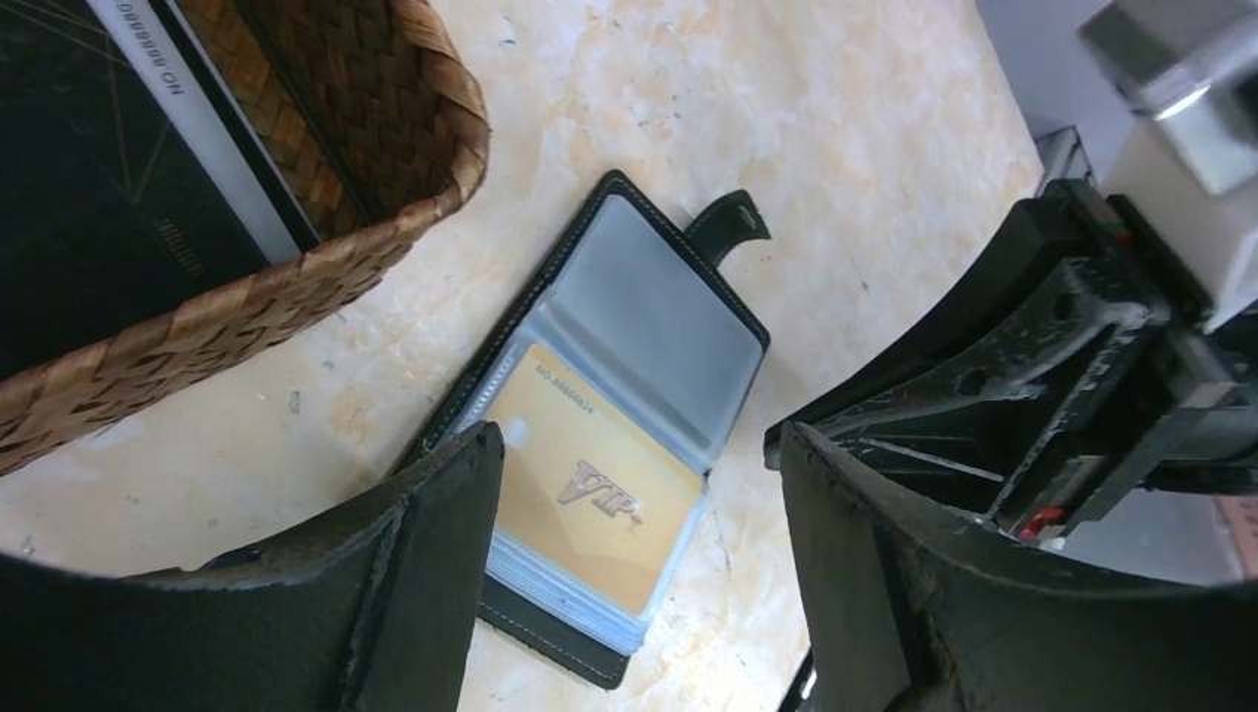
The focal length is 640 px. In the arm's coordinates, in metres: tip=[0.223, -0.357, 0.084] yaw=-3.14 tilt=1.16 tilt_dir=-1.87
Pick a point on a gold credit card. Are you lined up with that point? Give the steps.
Gold credit card: at (600, 493)
Where the gripper would land if it went straight down: (527, 451)
Offset right in the image ≈ 0.027 m
Offset up in the image ≈ -0.013 m
Image right, in the arm's axes = (cos(yaw), sin(yaw)) = (cos(-3.14), sin(-3.14)) = (-1.000, -0.002)
Image up, in the arm's axes = (-sin(yaw), cos(yaw)) = (0.002, -1.000)
Move = offset right * image right + offset up * image up = 0.027 * (-1.000, -0.002) + (-0.013) * (0.002, -1.000) = (-0.027, 0.013) m
New position = tip + move = (0.223, -0.357) + (-0.027, 0.013) = (0.196, -0.344) m
Length of the move = sqrt((-0.027)^2 + 0.013^2) = 0.030 m
Lined up (within 0.02 m)? 0.030 >= 0.02, so no
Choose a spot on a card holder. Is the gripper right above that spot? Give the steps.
Card holder: at (626, 303)
Where the gripper would land if it went straight down: (527, 451)
Offset right in the image ≈ 0.037 m
Offset up in the image ≈ 0.054 m
Image right, in the arm's axes = (cos(yaw), sin(yaw)) = (cos(-3.14), sin(-3.14)) = (-1.000, -0.002)
Image up, in the arm's axes = (-sin(yaw), cos(yaw)) = (0.002, -1.000)
Move = offset right * image right + offset up * image up = 0.037 * (-1.000, -0.002) + 0.054 * (0.002, -1.000) = (-0.037, -0.054) m
New position = tip + move = (0.223, -0.357) + (-0.037, -0.054) = (0.186, -0.411) m
Length of the move = sqrt((-0.037)^2 + (-0.054)^2) = 0.065 m
Lined up (within 0.02 m)? 0.065 >= 0.02, so no
